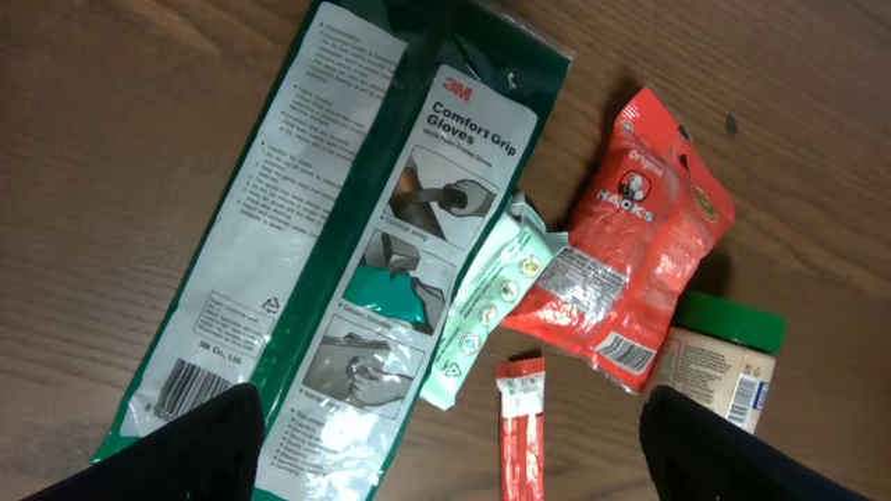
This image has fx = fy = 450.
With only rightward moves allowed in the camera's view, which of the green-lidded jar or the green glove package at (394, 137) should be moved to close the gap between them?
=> the green glove package
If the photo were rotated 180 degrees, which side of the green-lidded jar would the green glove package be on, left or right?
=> right
